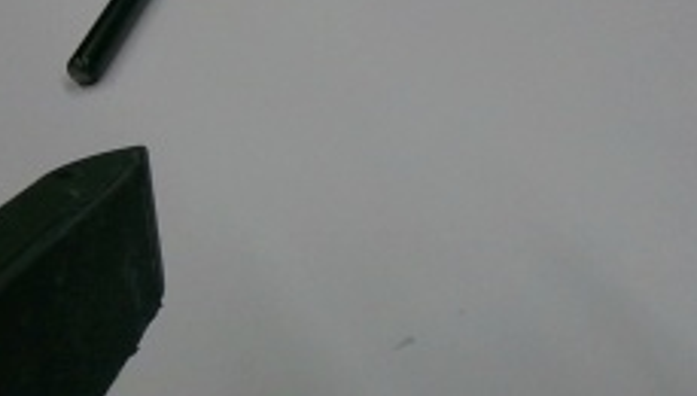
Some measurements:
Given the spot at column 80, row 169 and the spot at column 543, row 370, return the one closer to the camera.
spot at column 80, row 169
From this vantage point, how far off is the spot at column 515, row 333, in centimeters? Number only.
18.7
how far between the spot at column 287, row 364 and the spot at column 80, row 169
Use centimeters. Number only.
10.9
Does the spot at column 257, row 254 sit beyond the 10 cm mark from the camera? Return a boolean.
true
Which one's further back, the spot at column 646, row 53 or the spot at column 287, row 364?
spot at column 646, row 53
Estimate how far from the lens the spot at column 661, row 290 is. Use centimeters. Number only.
19.4
